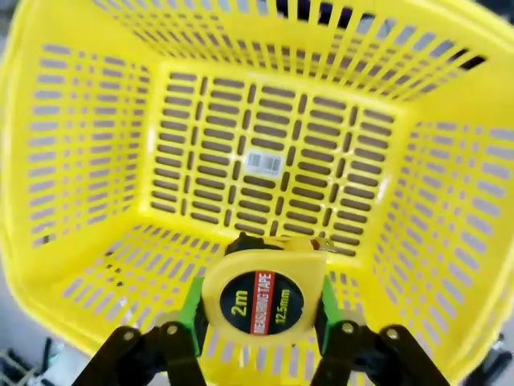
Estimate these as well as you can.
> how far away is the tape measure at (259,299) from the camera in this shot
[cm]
11.6
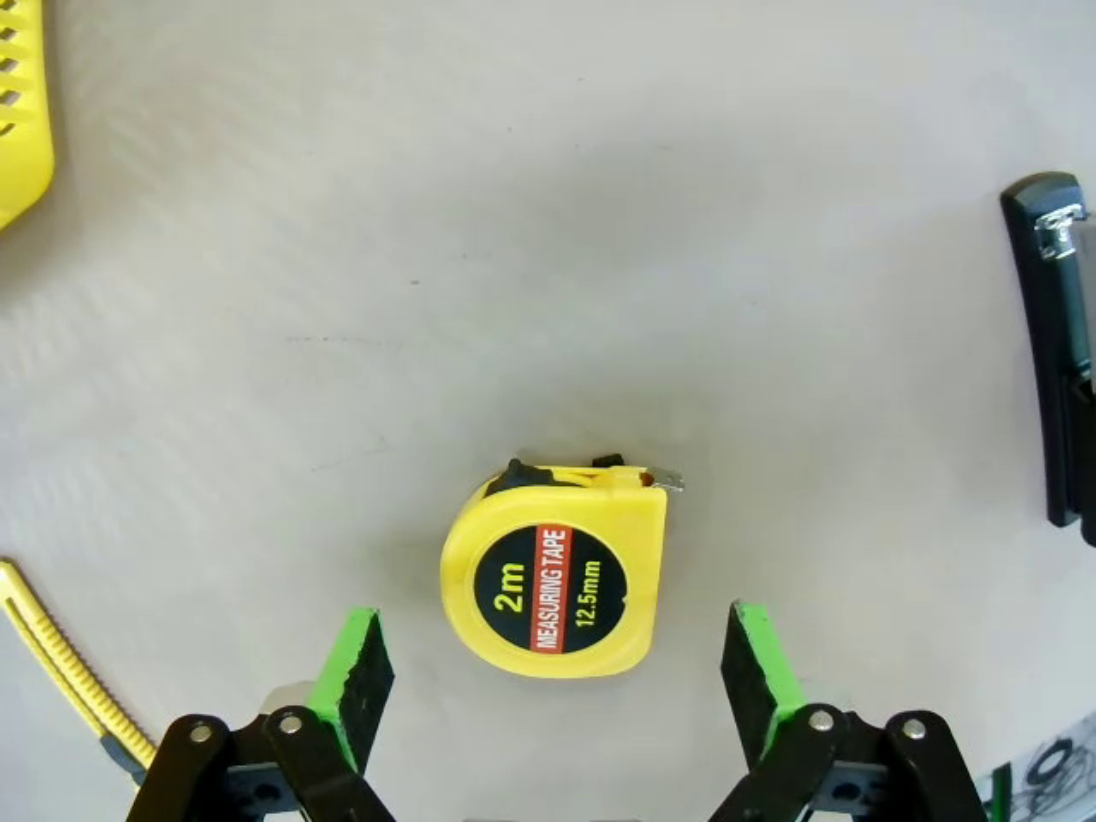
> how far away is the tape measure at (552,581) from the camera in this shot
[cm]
15.4
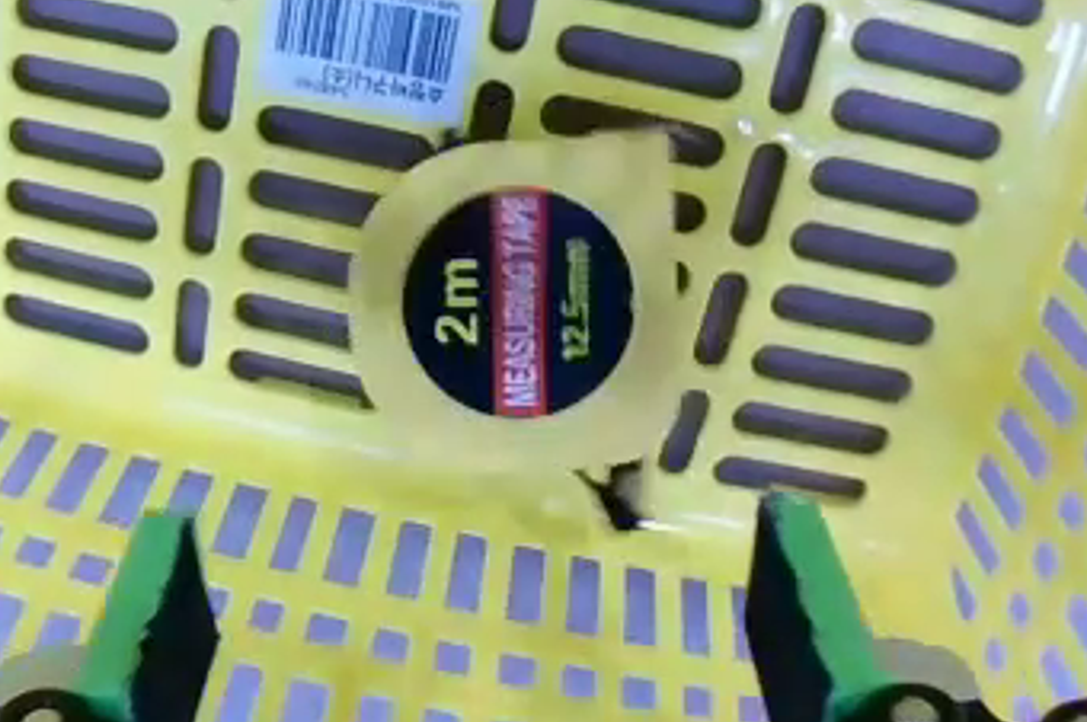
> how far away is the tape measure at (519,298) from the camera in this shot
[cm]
20.5
